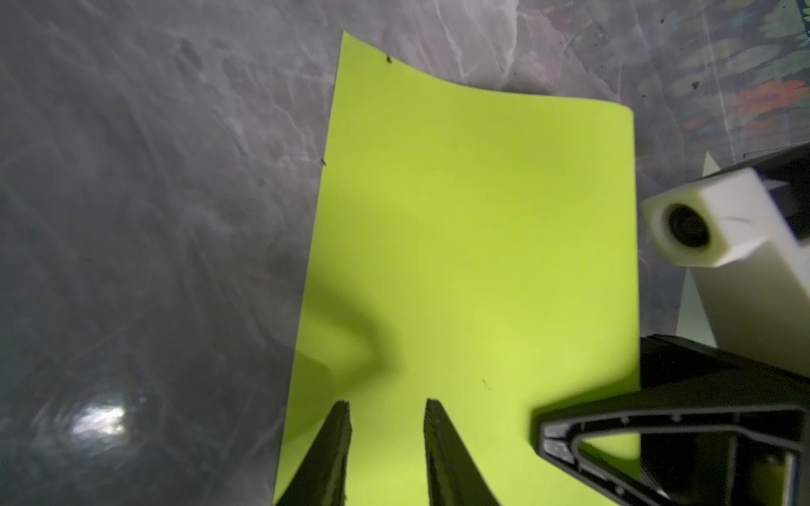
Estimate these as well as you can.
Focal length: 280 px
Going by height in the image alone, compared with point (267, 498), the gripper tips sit higher.
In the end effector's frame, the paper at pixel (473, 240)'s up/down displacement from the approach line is 4 centimeters up.
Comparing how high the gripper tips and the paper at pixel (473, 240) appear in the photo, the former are lower.
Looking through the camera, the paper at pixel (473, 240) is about 12 centimeters away.
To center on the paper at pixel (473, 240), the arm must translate right.
